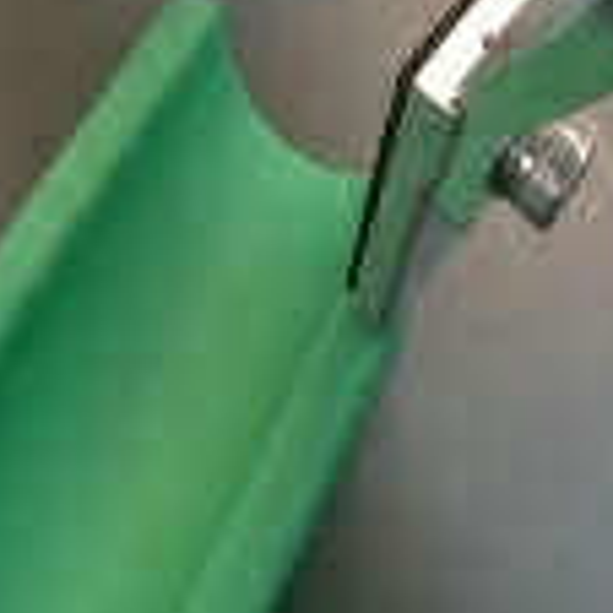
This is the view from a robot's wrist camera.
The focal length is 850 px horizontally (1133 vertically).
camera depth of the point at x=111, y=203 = 15.9cm
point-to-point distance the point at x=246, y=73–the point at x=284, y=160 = 2.3cm
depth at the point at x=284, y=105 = 19.6cm
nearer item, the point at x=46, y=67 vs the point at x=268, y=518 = the point at x=268, y=518
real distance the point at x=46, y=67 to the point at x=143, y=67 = 3.9cm
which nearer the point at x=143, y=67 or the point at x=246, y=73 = the point at x=143, y=67
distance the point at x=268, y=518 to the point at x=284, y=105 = 7.9cm
